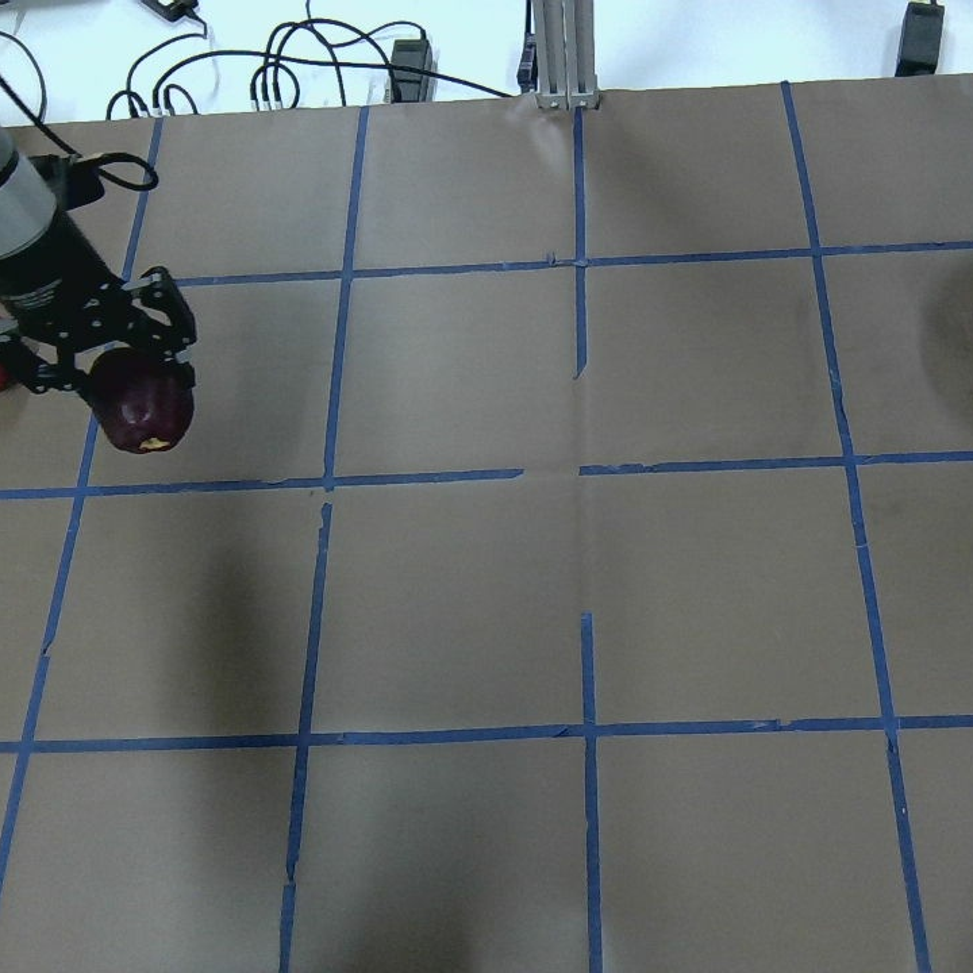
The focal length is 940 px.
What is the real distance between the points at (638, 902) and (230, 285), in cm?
72.1
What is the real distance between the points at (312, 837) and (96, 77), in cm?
103.1
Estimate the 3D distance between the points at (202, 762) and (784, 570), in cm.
52.6
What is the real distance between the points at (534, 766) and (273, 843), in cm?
21.9
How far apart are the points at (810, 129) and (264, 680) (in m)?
0.802
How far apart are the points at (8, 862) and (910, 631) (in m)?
0.769
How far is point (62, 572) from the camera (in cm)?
87.0
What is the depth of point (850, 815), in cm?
74.8
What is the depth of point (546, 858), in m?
0.746
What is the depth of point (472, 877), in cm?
74.3
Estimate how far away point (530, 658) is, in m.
0.812
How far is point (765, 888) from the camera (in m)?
0.730
